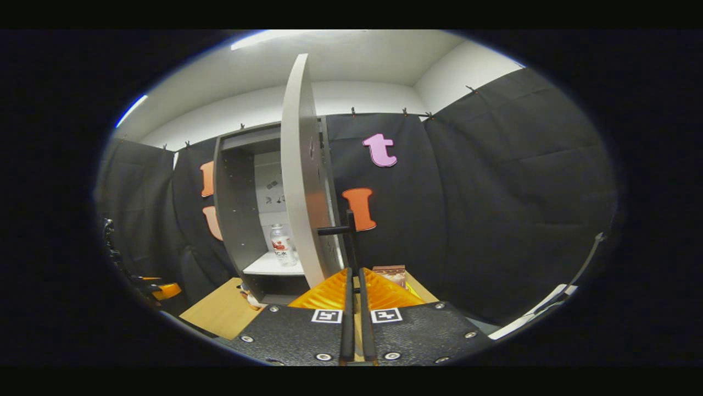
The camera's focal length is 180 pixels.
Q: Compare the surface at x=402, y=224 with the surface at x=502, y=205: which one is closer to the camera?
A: Should be the surface at x=502, y=205.
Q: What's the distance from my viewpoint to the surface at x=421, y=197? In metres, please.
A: The depth is 1.022 m.
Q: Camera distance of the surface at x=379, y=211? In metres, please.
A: Looks like 0.991 m.
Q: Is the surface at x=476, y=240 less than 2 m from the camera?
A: yep
